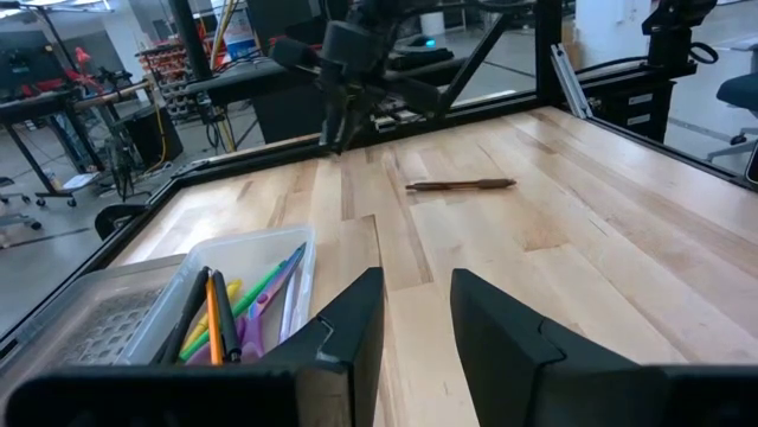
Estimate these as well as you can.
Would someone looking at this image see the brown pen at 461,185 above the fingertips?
yes
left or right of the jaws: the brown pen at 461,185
right
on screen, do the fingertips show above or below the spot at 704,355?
above
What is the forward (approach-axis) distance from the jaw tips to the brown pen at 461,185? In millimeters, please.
392
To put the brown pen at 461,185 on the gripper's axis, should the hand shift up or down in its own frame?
down
